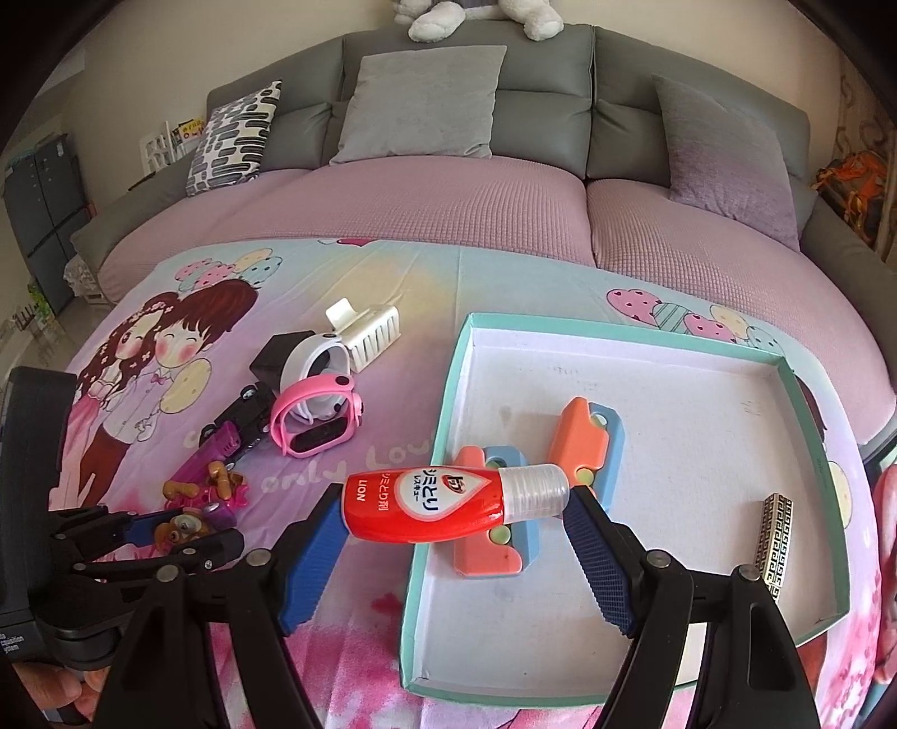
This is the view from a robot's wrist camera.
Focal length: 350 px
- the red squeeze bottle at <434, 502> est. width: 2.3cm
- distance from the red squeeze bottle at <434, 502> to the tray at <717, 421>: 22.6cm
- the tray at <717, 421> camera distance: 20.2cm
